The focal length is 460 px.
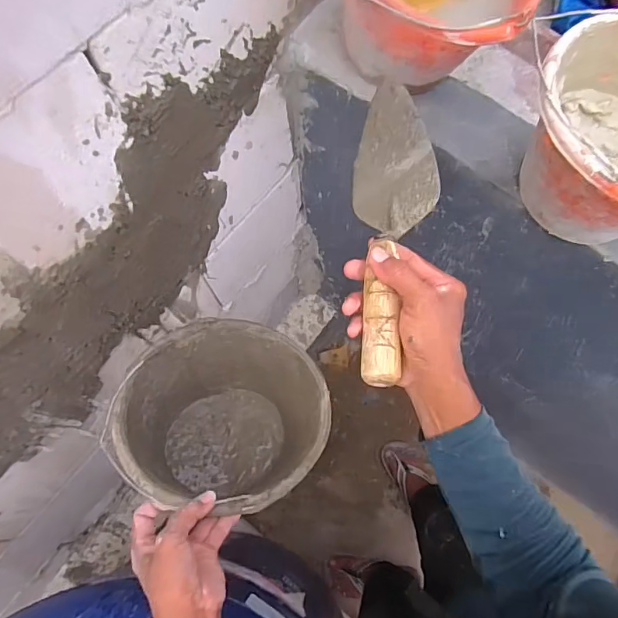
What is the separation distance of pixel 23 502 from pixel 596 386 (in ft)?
3.218

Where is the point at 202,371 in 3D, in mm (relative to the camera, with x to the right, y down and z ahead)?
(-152, 90, 674)

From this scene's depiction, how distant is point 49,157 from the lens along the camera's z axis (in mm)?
440

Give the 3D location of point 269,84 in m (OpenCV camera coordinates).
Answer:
(-0.053, -0.313, 0.640)

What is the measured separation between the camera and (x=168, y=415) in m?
0.661

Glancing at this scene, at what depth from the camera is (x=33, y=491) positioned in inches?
30.22

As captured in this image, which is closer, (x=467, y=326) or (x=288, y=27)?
(x=288, y=27)

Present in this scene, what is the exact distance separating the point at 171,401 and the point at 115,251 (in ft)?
0.723

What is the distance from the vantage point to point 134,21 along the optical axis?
42.5 cm

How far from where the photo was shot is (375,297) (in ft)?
1.278

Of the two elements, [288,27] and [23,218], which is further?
[288,27]

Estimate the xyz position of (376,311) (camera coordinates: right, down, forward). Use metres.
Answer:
(0.059, 0.002, 0.387)

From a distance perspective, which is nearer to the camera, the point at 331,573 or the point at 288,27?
the point at 288,27

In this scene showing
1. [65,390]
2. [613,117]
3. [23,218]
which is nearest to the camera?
[23,218]

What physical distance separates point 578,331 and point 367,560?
93.5 cm

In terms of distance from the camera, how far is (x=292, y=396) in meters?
0.657

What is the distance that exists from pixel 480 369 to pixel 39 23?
93.4 cm

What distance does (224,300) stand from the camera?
0.928 metres

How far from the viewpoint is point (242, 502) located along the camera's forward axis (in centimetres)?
50.9

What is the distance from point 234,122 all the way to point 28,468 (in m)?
0.595

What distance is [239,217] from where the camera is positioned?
78.2cm

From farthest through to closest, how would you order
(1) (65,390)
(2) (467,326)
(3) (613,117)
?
(2) (467,326), (1) (65,390), (3) (613,117)

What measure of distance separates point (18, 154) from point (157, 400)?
1.096 ft
